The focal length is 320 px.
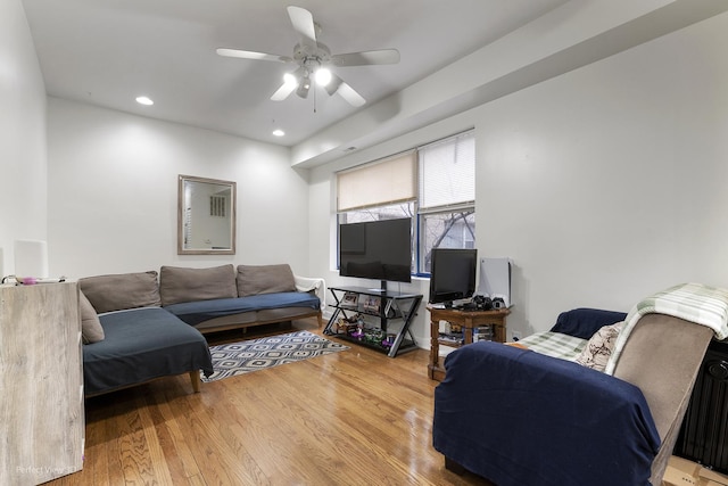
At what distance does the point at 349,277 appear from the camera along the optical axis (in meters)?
4.31

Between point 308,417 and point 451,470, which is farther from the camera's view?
point 308,417

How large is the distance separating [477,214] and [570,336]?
129 centimetres

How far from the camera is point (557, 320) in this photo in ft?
8.13

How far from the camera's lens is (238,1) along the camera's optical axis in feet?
7.07

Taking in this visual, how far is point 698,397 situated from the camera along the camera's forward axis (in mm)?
1614

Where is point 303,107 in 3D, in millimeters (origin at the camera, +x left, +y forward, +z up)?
(709, 3783, 1578)

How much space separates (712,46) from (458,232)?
215cm

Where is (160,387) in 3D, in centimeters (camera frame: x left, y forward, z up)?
(167, 268, -119)

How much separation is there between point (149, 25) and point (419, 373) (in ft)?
11.5

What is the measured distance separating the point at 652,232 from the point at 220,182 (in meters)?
4.70

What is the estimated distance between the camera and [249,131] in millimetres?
4566

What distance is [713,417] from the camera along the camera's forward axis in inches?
62.0

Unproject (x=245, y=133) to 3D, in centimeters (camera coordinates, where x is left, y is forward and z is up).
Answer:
(171, 466, 157)

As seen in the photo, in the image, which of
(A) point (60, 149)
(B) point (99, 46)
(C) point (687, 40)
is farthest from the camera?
(A) point (60, 149)

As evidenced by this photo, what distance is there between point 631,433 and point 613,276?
1588 millimetres

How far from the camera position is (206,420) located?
214 cm

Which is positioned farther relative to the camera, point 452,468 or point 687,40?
point 687,40

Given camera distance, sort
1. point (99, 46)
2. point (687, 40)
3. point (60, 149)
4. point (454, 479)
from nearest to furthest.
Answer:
point (454, 479) → point (687, 40) → point (99, 46) → point (60, 149)

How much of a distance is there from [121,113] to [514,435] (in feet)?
16.3

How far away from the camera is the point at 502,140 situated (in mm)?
2947

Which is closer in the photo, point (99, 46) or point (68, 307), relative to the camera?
point (68, 307)

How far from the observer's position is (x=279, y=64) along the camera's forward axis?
2.87m
